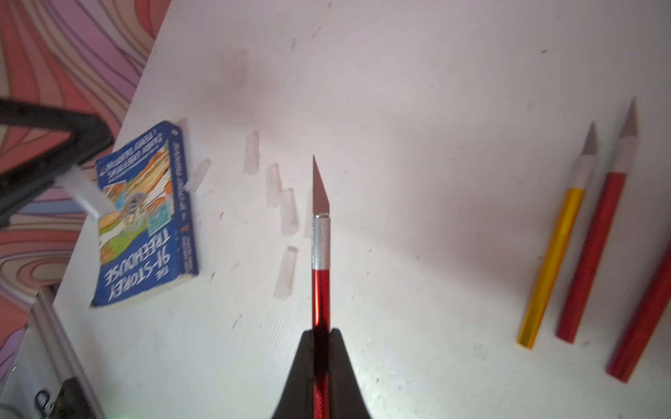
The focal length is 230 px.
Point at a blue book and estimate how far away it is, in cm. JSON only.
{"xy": [145, 233], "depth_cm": 28.3}
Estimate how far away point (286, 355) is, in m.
0.210
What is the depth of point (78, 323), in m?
0.367
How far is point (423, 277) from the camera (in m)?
0.174
